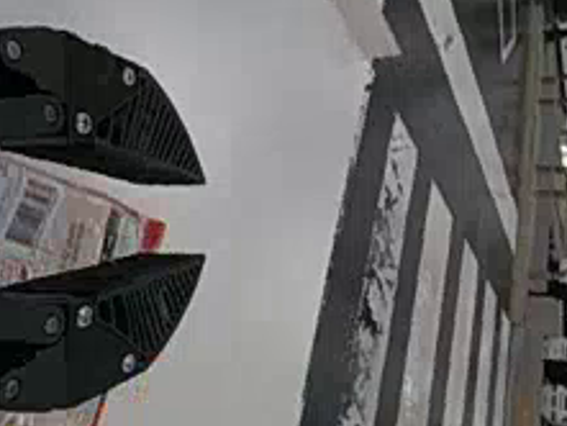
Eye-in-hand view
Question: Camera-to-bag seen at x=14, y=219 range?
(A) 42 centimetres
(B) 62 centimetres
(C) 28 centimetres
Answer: (C) 28 centimetres

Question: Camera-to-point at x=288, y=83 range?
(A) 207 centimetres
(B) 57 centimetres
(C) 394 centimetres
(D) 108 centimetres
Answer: (B) 57 centimetres

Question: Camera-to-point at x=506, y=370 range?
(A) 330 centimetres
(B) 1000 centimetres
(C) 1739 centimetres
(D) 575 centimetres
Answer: (D) 575 centimetres

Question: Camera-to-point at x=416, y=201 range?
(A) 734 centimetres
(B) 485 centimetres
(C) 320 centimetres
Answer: (C) 320 centimetres

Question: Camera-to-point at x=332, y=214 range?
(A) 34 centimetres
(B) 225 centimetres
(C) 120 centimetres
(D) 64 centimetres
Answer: (D) 64 centimetres

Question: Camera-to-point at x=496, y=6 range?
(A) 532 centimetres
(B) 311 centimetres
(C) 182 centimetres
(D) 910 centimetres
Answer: (A) 532 centimetres

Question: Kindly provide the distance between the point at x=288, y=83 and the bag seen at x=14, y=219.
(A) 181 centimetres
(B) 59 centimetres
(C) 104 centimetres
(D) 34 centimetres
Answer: (D) 34 centimetres

